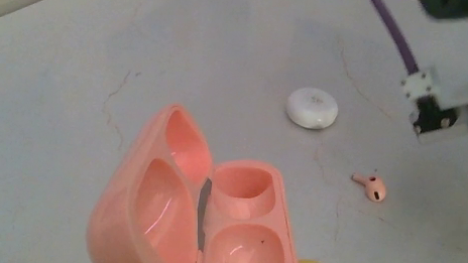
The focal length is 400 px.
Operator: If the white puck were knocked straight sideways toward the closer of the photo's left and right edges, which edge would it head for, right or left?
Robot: Right.
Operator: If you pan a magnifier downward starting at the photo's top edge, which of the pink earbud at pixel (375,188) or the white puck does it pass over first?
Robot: The white puck.
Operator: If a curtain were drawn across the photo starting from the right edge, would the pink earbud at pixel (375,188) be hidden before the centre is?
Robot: Yes.
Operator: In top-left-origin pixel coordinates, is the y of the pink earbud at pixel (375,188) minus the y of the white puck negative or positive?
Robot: Positive.
